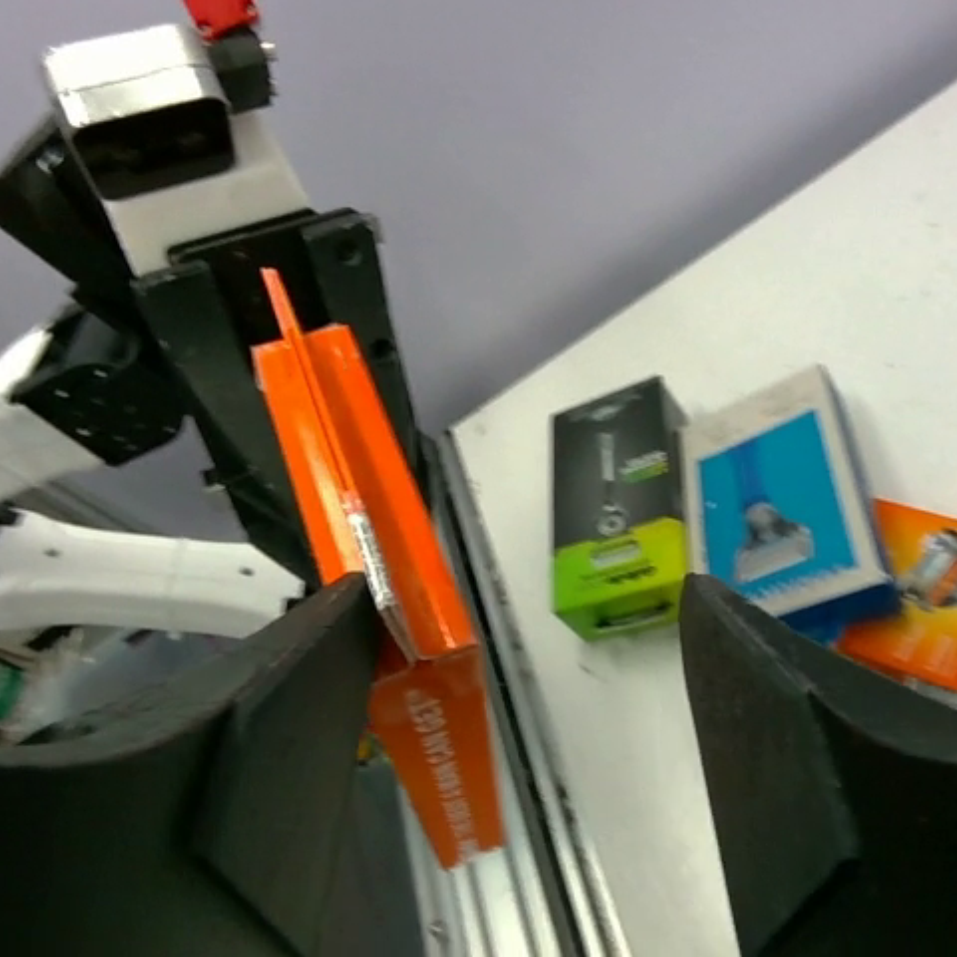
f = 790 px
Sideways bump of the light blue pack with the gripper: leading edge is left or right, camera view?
right
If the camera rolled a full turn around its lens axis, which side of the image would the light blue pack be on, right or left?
right
